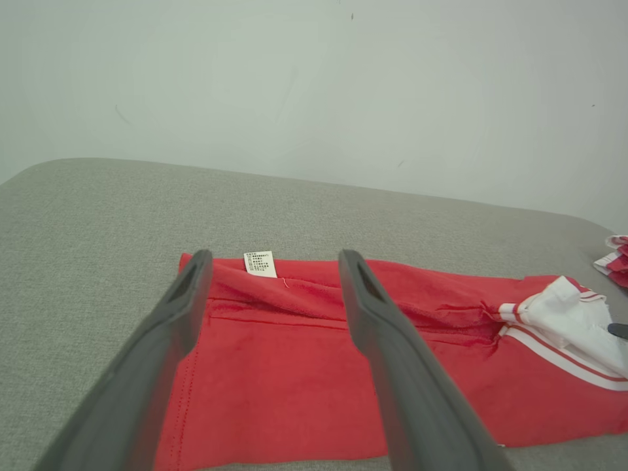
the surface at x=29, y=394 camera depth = 17.0 cm
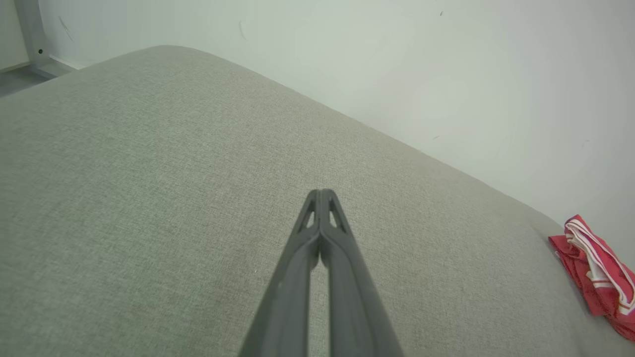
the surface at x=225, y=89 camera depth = 34.6 cm
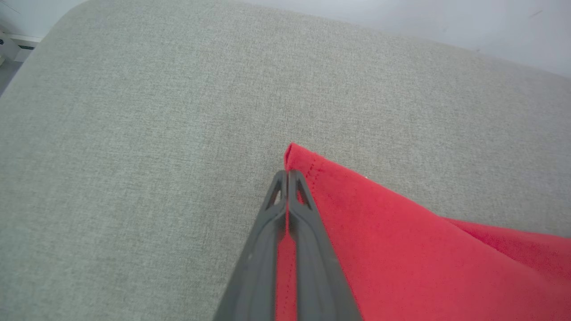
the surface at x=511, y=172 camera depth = 15.8 cm
